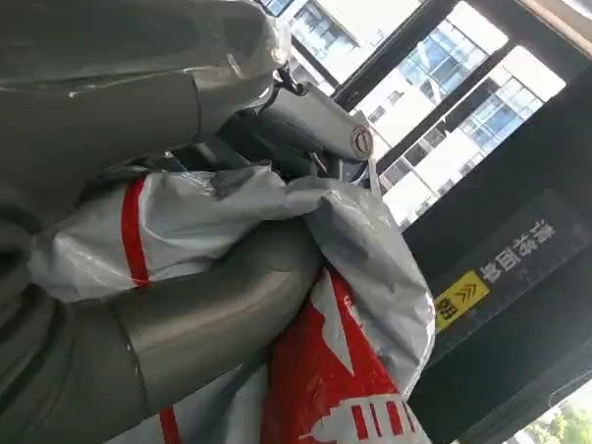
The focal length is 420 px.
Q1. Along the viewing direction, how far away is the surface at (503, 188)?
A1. Depth: 31.3 centimeters.

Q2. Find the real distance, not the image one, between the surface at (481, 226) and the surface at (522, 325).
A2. It comes to 7.9 centimeters.

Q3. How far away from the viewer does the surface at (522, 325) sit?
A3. The surface at (522, 325) sits about 29.0 centimeters away.

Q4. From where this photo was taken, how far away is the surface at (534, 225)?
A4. The camera is 29.7 centimeters from the surface at (534, 225).

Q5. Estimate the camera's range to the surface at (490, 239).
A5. About 31.0 centimeters.

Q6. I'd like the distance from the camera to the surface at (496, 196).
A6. It's 31.4 centimeters away.

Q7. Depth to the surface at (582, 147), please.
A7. Its depth is about 28.6 centimeters.

